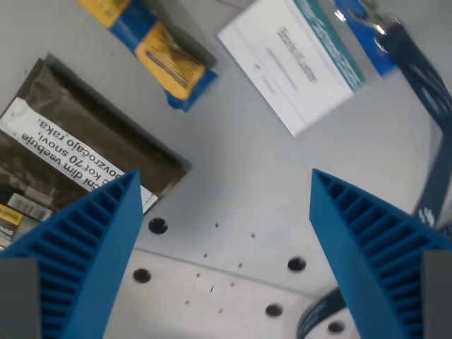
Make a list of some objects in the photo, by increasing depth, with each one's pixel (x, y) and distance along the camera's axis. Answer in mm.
- yellow blue snack bar: [183, 78]; 312 mm
- white card: [288, 51]; 333 mm
- dark blue lanyard: [419, 73]; 336 mm
- brown tobacco pouch: [61, 140]; 357 mm

